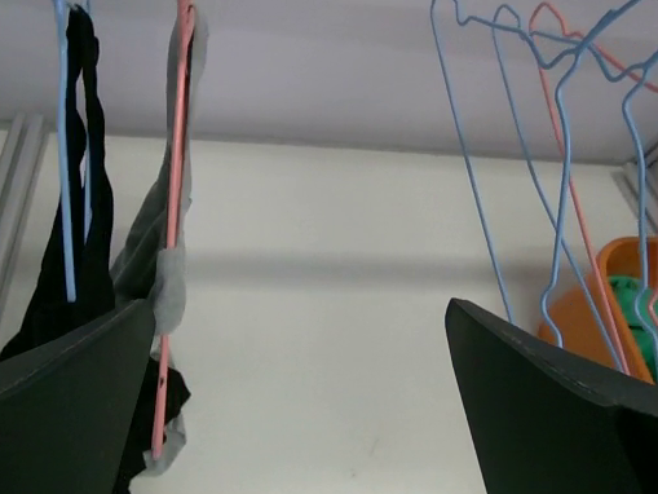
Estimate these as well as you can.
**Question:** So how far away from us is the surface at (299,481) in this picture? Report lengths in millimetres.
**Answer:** ~553 millimetres

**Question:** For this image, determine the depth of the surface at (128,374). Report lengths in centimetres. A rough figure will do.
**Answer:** ~13 centimetres

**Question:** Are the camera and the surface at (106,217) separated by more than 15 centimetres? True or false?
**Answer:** true

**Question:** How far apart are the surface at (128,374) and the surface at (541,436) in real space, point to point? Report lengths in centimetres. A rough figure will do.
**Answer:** ~10 centimetres

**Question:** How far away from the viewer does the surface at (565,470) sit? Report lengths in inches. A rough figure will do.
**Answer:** ~3 inches

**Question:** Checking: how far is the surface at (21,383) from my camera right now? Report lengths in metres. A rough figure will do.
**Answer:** ~0.08 metres

